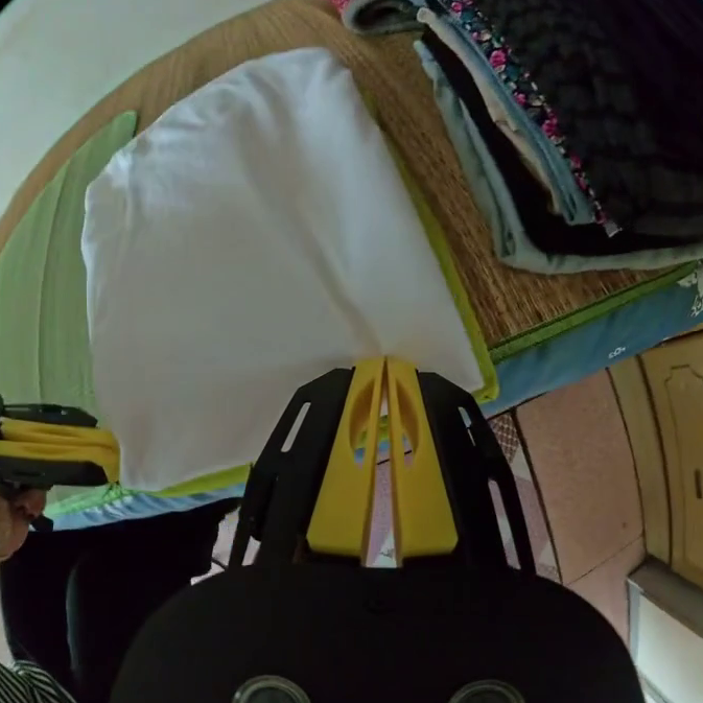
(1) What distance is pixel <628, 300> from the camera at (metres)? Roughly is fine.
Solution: 0.19 m
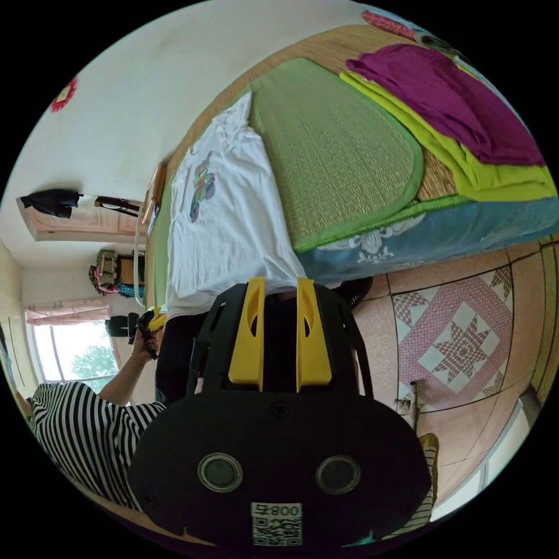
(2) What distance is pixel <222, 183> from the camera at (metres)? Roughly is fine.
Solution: 0.39 m
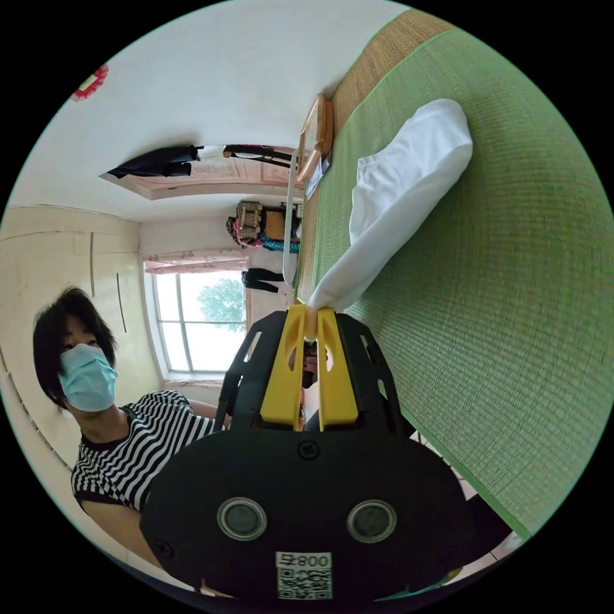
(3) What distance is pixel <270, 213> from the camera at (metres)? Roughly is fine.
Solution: 2.54 m
